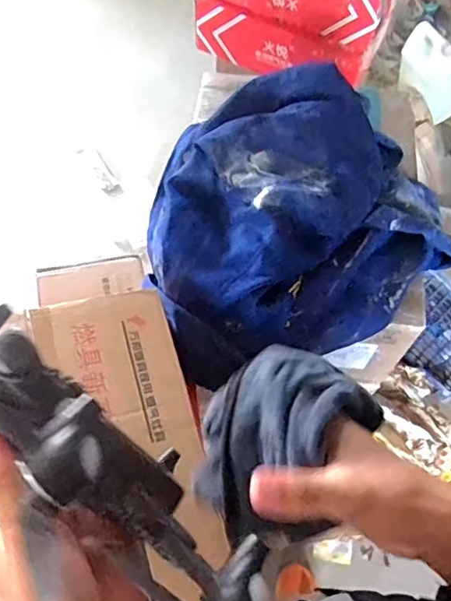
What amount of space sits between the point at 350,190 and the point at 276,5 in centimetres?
69.9

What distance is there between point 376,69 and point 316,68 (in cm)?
187.8

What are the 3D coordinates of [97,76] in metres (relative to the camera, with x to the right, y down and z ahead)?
(-0.550, -0.965, 2.410)

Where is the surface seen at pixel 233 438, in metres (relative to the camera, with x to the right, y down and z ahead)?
(0.005, 0.091, 0.358)

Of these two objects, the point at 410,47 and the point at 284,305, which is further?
the point at 410,47

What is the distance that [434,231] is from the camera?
78.3 cm

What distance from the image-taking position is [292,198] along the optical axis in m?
0.753

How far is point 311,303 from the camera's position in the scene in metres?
0.751

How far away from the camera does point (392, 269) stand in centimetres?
77.2

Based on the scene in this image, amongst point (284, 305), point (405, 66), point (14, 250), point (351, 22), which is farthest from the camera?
point (405, 66)

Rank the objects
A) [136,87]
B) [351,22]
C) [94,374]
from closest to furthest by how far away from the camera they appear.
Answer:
[94,374]
[351,22]
[136,87]

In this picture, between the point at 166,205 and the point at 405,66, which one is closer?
the point at 166,205

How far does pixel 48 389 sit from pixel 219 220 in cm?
52.7

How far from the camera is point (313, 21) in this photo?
4.059 ft

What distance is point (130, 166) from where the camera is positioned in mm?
2028

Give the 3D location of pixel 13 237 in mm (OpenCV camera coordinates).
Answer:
(-730, -215, 1917)

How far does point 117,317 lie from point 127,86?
1930 millimetres

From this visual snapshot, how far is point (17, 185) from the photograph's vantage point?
6.701ft

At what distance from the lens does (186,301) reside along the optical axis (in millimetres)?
740

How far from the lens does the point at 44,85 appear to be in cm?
237.0

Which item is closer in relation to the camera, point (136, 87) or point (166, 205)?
point (166, 205)

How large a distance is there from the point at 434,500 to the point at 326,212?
511mm

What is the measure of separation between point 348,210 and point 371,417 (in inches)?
16.96
